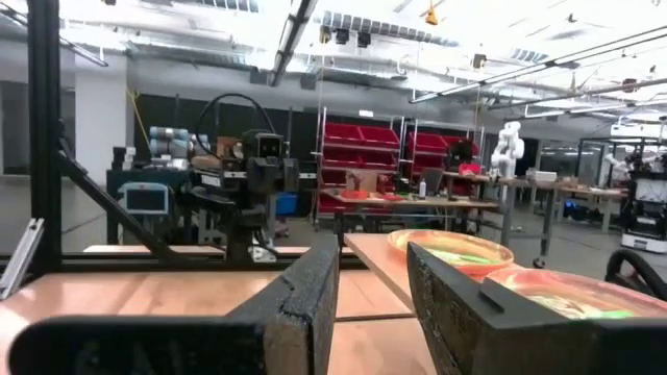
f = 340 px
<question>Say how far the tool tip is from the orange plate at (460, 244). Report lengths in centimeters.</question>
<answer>42 cm</answer>
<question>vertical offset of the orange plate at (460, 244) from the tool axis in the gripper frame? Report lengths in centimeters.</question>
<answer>down by 19 cm</answer>
